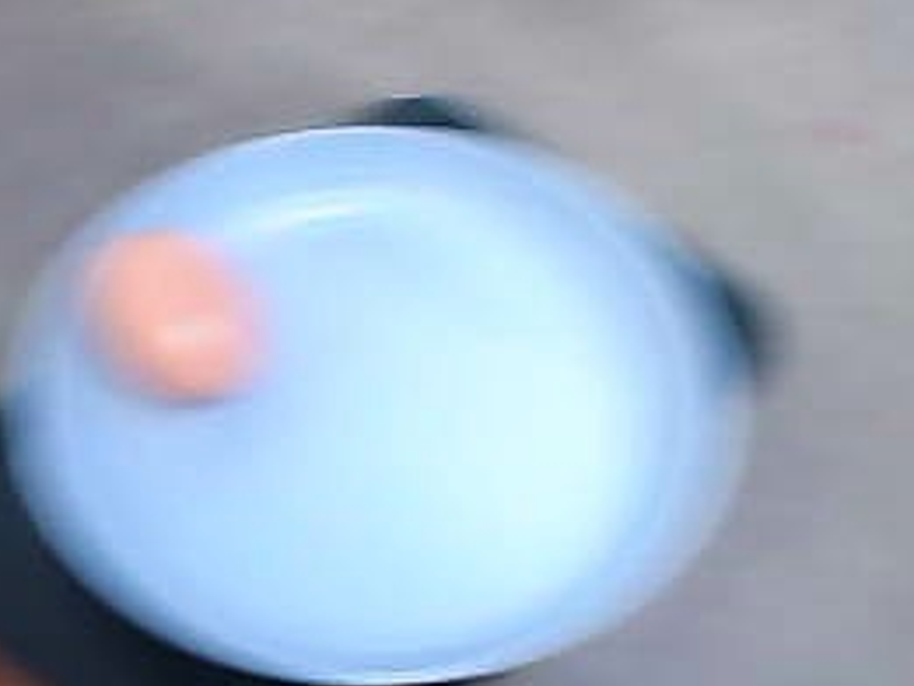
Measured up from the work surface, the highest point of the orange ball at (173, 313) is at 5.1 cm.
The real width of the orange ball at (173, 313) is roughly 5.8 cm.
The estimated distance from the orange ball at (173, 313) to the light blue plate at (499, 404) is 10.5 cm.
